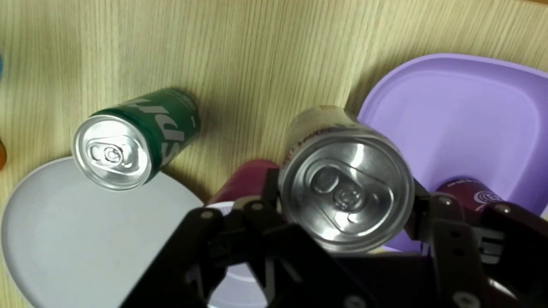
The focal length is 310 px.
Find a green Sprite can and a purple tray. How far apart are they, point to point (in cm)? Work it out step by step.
Green Sprite can: at (143, 135), depth ≈ 19.9 cm
Purple tray: at (462, 115), depth ≈ 28.4 cm
Difference in the image plane ≈ 25.3 cm
Depth difference = 28.4 - 19.9 = 8.5 cm
Total distance = sqrt(difference in the image plane^2 + depth difference^2) = sqrt(25.3^2 + 8.5^2) = 26.7 cm
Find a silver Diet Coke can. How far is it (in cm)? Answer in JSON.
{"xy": [342, 188], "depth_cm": 13.0}
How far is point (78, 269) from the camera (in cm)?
36.9
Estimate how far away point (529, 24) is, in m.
0.26
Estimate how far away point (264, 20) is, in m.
0.27
